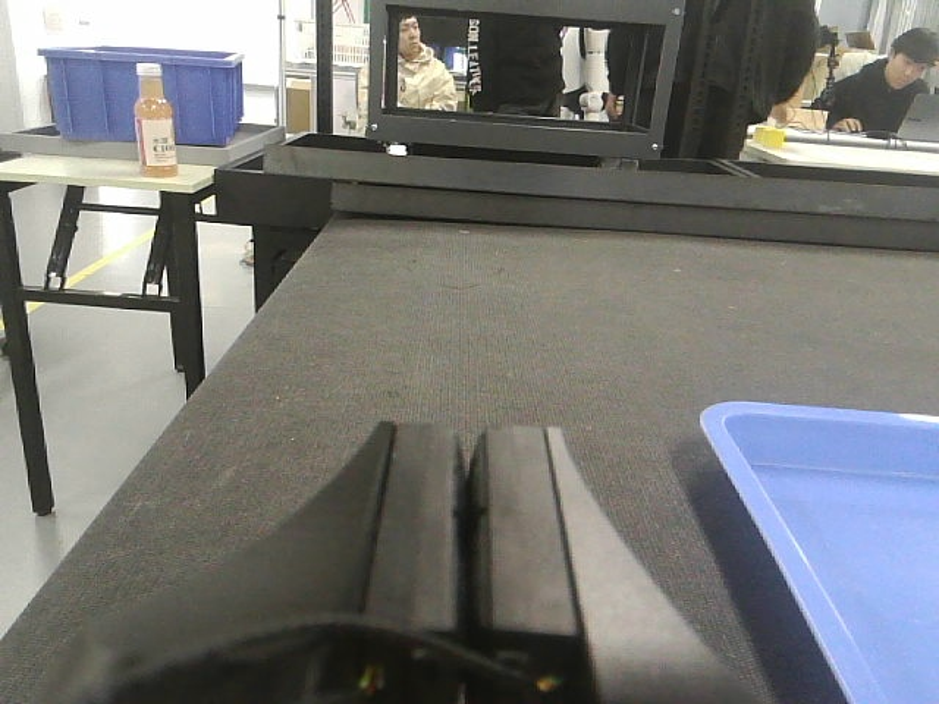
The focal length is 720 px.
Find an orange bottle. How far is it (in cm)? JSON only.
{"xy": [154, 121], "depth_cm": 127.6}
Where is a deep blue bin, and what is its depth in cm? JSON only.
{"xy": [97, 97], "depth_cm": 131.4}
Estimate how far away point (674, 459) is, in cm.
41.9
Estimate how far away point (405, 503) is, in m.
0.088
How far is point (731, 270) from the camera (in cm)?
81.9
